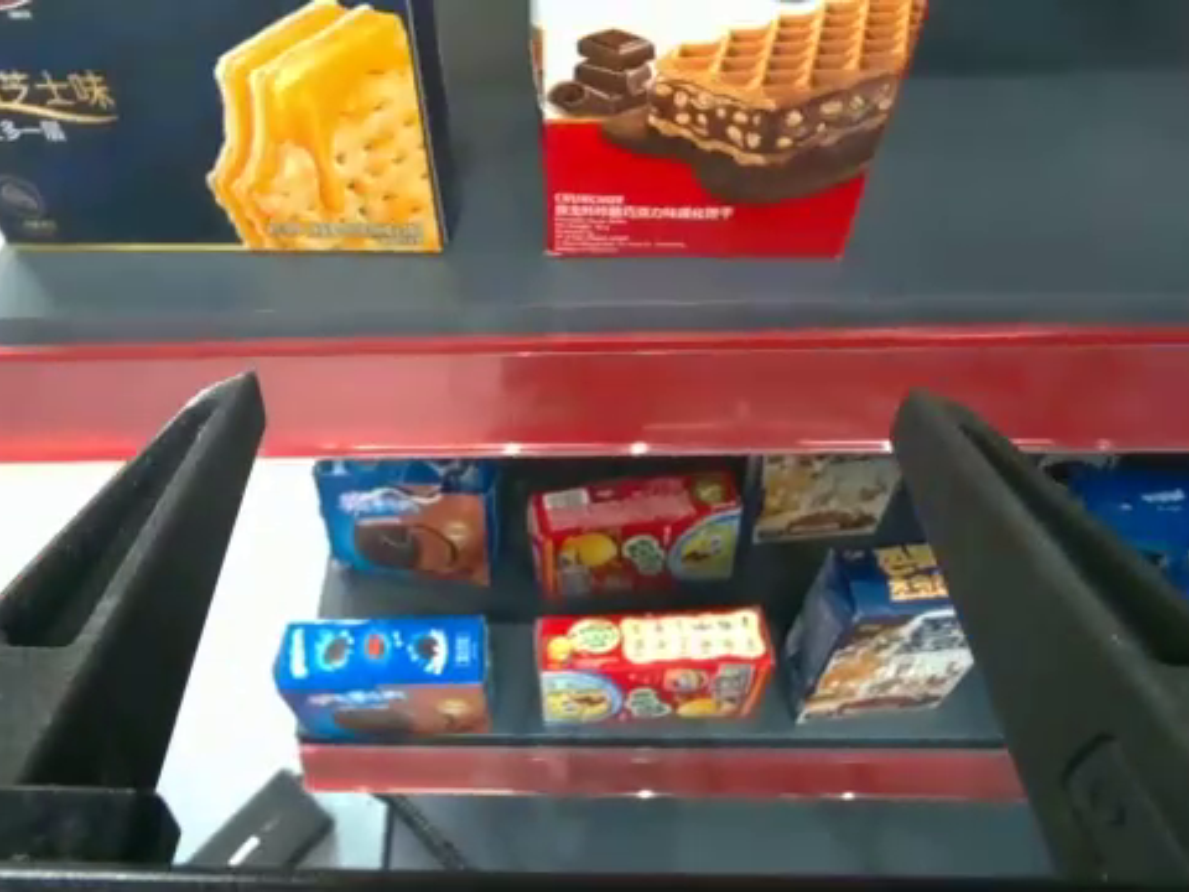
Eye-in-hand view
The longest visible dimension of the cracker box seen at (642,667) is 15 cm.
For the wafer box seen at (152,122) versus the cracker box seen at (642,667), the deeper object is the cracker box.
